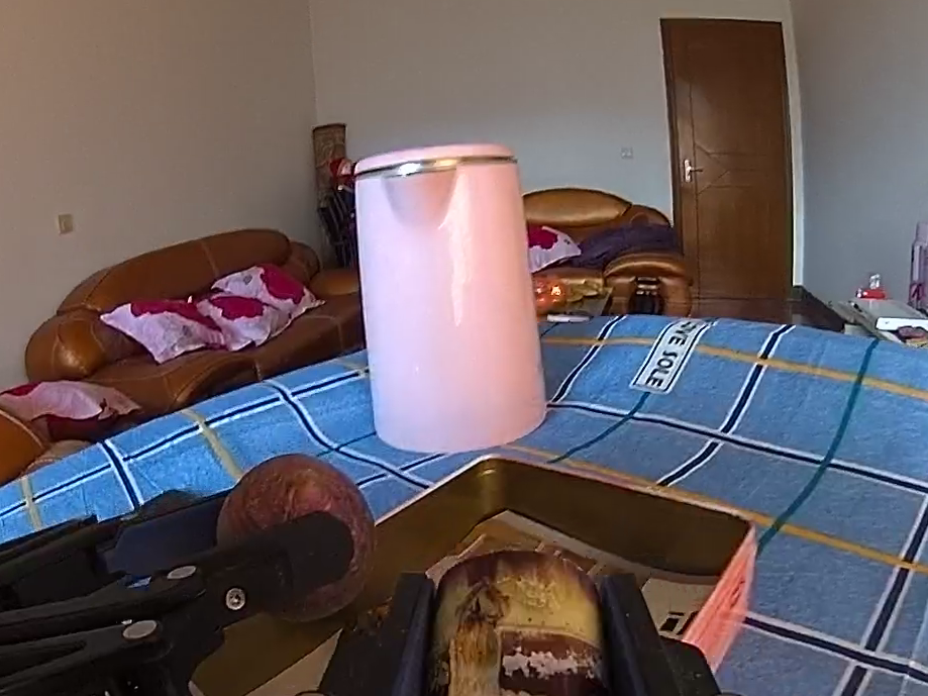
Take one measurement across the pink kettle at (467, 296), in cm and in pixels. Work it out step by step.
Physical size ≈ 12.1 cm
Edges: (364, 307), (531, 290)
Size in the image = √((531 - 364)² + (307 - 290)²) = 168 px
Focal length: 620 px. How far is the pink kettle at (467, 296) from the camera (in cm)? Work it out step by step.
Depth = focal length × physical size / size in the image = 620 × 12.1 / 168 = 44.7 cm
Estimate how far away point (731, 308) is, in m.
3.999
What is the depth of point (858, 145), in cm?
267.8
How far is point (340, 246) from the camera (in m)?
4.086
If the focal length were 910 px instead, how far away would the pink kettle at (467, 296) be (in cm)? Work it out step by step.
Depth = focal length × physical size / size in the image = 910 × 12.1 / 168 = 65.5 cm
